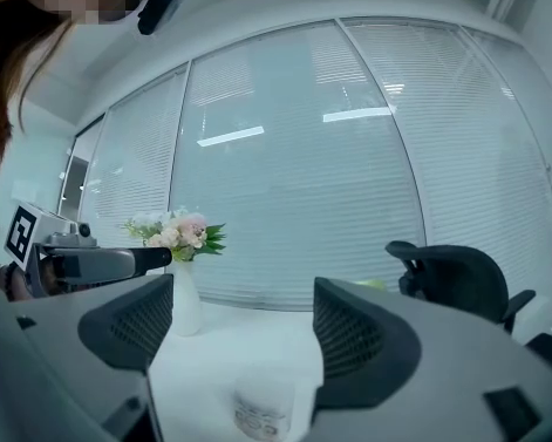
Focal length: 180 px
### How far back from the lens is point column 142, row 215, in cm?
35.5 cm

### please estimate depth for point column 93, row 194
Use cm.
93.2 cm

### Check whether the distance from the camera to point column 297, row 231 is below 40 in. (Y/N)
Y

